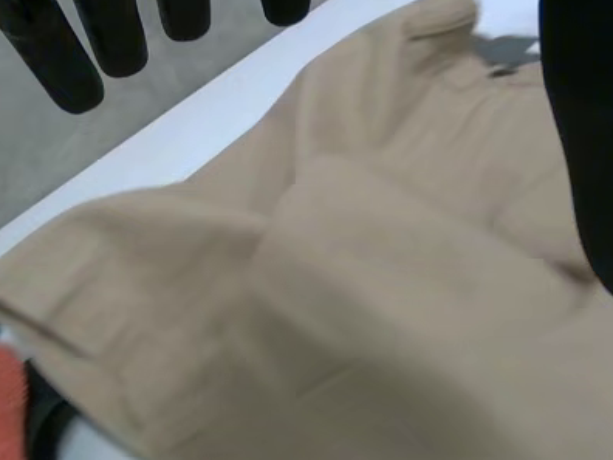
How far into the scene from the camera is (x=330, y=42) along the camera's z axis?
69.4 cm

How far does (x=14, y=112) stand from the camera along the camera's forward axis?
618 mm

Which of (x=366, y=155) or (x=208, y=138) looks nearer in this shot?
(x=366, y=155)

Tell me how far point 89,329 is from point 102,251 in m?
0.05

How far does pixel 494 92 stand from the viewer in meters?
0.41

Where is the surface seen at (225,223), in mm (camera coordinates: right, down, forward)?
(-48, -4, 357)

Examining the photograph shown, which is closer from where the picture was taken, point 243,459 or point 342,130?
point 243,459

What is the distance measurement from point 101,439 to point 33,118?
1.366ft

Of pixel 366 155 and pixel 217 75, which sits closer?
pixel 366 155

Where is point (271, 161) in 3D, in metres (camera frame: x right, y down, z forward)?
(-0.023, -0.045, 0.407)

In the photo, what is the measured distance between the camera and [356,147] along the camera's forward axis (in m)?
0.40

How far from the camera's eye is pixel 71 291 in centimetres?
36.9

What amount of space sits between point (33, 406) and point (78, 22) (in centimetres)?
44.4

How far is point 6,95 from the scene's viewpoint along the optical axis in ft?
2.00

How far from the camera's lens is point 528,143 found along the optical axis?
0.36 metres

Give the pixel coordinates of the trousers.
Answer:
(420, 358)

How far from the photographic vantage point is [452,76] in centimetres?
43.1

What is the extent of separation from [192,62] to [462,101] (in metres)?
0.40
